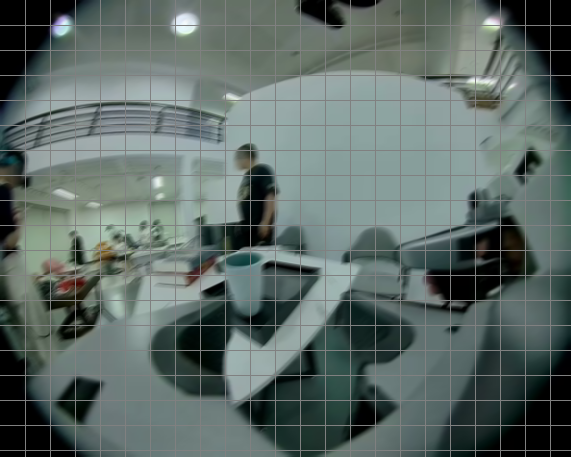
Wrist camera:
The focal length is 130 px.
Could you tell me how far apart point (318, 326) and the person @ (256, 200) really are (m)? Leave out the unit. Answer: 1.03
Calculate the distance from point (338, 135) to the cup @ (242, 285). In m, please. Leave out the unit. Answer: 1.61
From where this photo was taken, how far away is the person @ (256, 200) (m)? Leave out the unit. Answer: 1.11
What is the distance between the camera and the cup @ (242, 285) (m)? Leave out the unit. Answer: 0.22
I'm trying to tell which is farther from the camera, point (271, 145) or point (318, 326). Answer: point (271, 145)
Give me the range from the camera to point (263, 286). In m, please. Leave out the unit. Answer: 0.40
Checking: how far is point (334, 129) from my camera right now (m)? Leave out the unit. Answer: 1.23
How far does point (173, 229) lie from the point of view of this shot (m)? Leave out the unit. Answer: 5.40
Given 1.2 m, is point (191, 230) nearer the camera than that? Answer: No
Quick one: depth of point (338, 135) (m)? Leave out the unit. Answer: 1.22
